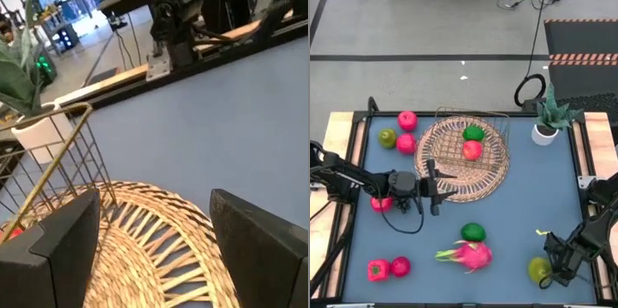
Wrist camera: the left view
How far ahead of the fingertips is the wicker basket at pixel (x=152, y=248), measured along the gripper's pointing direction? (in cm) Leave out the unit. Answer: 12
